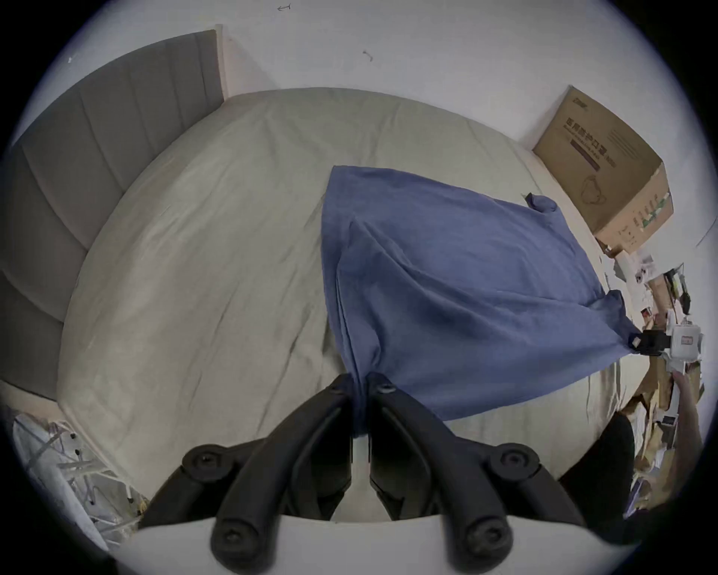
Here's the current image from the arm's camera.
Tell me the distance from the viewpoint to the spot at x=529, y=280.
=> 22.8 cm
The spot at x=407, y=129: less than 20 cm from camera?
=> no
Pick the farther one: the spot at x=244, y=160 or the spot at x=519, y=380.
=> the spot at x=244, y=160
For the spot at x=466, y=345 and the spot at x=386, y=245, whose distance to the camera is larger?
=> the spot at x=386, y=245
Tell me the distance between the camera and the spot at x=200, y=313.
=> 18.6 cm
